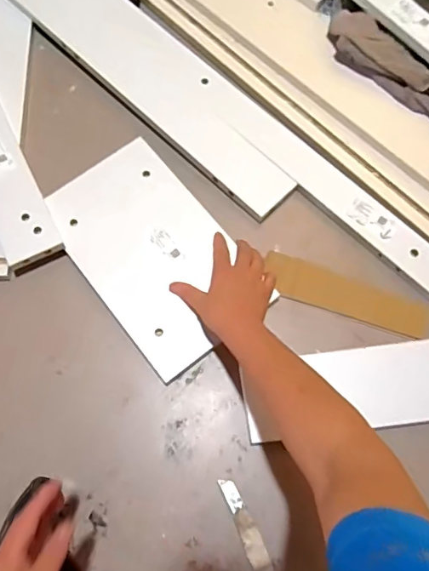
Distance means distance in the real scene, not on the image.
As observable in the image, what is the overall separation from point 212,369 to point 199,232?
18.7 cm

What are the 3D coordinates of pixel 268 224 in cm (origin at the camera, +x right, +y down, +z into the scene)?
(7.5, -8.5, 69.8)

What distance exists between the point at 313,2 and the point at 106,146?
38.4cm

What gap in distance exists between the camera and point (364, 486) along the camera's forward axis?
0.374 m

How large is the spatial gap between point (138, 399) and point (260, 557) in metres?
0.231

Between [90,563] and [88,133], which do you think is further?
[88,133]

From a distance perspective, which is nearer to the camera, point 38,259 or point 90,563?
point 90,563

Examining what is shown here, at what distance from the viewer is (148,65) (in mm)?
769

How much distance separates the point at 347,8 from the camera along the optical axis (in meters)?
0.750

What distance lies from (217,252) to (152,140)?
0.686 ft

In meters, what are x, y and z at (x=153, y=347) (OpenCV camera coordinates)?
(-0.078, 0.080, 0.628)

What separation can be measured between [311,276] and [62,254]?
343 millimetres

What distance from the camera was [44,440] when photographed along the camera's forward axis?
0.595 metres

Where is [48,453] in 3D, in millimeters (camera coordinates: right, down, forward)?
(-204, 206, 590)

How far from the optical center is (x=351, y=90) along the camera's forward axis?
74.2cm

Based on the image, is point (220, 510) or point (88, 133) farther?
point (88, 133)

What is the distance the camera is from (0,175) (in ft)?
2.224

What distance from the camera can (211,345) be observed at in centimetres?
62.7

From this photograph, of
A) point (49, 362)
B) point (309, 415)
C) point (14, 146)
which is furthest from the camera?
point (14, 146)

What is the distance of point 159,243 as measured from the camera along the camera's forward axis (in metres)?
0.676

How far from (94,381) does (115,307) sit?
99 mm

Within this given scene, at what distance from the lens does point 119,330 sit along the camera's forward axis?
635 mm

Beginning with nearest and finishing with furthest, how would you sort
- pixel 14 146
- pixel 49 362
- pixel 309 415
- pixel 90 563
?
pixel 309 415
pixel 90 563
pixel 49 362
pixel 14 146
